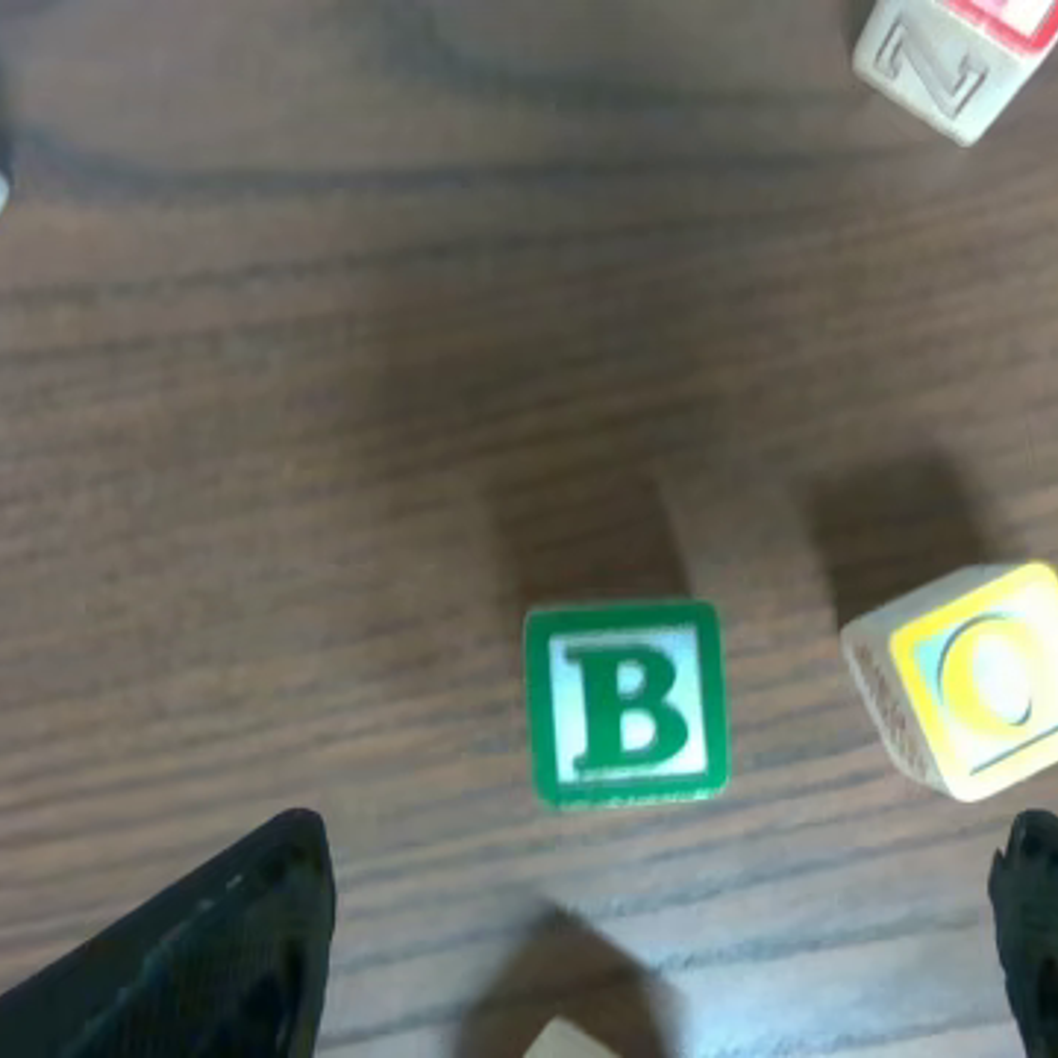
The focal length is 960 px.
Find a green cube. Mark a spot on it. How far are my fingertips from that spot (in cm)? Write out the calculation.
Where the fingertips would meet: at (647, 868), depth ≈ 9.5 cm
Green cube: at (627, 686), depth ≈ 14.4 cm
Forward = object depth - fingertip depth = 14.4 - 9.5 = 4.9 cm
Right of the fingertips ≈ -0.4 cm
Down from the fingertips ≈ -1.0 cm
Distance = √(forward² + right² + down²) = √(4.9² + (-0.4)² + (-1.0)²) = 5.0 cm
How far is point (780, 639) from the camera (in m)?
0.18
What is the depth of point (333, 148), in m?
0.18
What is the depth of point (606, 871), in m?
0.17
